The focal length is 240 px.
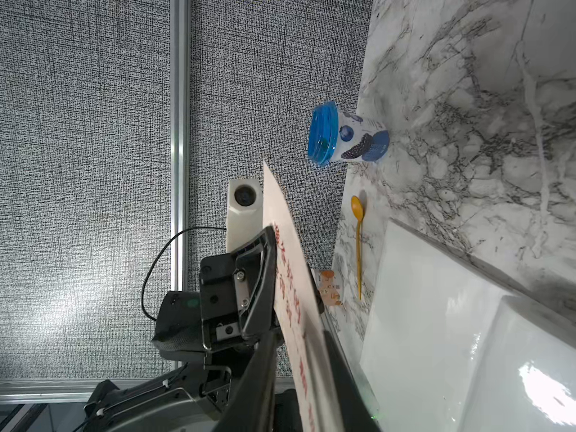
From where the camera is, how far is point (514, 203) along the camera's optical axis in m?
0.181

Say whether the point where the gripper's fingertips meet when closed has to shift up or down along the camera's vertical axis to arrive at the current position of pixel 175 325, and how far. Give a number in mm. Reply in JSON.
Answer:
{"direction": "down", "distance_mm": 50}

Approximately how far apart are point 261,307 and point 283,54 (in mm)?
554

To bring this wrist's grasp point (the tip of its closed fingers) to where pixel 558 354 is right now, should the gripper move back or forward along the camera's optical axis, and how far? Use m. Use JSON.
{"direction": "forward", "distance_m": 0.033}

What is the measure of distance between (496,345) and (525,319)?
0.103 ft

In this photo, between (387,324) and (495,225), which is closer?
(495,225)

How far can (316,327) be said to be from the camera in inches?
3.34

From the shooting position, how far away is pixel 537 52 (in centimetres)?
16.9

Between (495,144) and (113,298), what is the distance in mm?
827

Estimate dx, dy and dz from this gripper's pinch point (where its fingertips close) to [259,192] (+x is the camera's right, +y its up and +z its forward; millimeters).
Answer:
(-32, 70, 136)

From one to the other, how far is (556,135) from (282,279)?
0.204m

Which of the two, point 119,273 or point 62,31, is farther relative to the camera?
point 119,273

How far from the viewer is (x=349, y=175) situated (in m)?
0.538

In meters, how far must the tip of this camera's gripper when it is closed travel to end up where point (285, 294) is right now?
0.034

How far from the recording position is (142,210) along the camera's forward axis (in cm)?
60.4

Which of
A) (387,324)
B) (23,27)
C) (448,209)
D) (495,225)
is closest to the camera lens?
(495,225)

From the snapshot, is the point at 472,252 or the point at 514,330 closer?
the point at 514,330

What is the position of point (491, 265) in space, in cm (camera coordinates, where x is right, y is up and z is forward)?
(17.1, -3.8, 19.7)

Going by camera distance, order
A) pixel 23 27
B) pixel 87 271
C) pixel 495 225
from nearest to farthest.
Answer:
1. pixel 495 225
2. pixel 23 27
3. pixel 87 271

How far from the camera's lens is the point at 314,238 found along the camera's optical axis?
2.192ft

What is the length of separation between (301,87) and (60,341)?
0.882 metres

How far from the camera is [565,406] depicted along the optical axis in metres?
0.127

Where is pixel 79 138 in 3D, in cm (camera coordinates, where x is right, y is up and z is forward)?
(-46.1, 16.1, 54.9)

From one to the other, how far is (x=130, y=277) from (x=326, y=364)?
2.355ft

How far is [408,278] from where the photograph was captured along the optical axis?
0.293m

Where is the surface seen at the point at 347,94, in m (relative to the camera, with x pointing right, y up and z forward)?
(0.146, 0.280, 0.581)

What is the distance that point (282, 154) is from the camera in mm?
603
